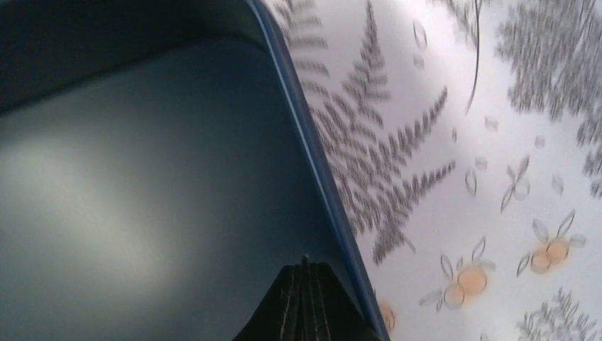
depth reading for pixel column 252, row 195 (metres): 0.117
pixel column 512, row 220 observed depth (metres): 0.122
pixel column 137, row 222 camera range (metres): 0.116
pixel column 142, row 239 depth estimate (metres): 0.117
